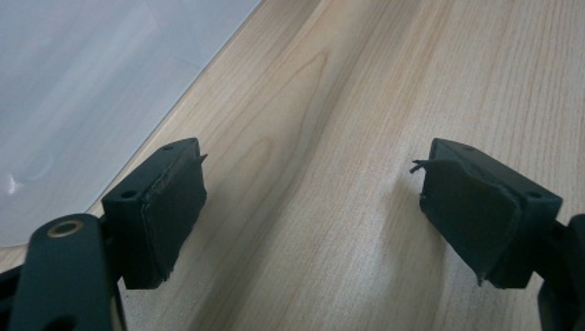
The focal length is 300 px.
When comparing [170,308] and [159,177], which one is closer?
[159,177]

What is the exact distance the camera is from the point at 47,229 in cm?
6.2

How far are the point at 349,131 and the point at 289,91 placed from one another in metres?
0.030

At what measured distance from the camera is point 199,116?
0.390ft

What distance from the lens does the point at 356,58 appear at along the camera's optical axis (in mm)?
132

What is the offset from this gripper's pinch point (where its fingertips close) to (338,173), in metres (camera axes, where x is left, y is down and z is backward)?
(-0.007, 0.001, 0.002)

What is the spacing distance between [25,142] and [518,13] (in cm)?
22.4

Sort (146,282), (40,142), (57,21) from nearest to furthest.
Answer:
(146,282) < (40,142) < (57,21)

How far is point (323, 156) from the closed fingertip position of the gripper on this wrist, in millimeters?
6

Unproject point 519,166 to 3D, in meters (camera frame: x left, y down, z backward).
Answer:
(-0.085, 0.000, -0.111)

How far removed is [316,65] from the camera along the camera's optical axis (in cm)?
13.0

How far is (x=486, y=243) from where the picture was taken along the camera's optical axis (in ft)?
0.223

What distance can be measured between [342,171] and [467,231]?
0.046 metres

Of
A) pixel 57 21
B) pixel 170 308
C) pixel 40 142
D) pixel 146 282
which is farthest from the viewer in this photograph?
pixel 57 21

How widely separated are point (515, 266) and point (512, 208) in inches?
0.53

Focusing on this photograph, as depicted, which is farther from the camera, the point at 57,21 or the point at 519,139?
the point at 57,21

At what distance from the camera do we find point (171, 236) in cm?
7.2

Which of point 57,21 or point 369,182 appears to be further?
point 57,21

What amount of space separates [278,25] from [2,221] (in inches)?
5.14

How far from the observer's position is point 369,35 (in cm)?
13.8

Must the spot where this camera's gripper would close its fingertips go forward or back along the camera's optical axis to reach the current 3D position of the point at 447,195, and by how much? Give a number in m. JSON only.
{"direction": "back", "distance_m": 0.032}

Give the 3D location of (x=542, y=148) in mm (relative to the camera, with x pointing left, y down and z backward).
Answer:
(-96, -7, -114)

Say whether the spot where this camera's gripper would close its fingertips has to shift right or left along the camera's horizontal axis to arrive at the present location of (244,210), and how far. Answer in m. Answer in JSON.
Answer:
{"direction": "left", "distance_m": 0.026}

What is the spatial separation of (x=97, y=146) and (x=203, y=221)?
52 mm

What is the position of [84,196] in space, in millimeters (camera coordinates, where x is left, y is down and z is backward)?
(73, 11, -105)

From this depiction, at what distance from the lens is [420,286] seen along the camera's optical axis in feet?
0.308

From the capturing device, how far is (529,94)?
0.409ft
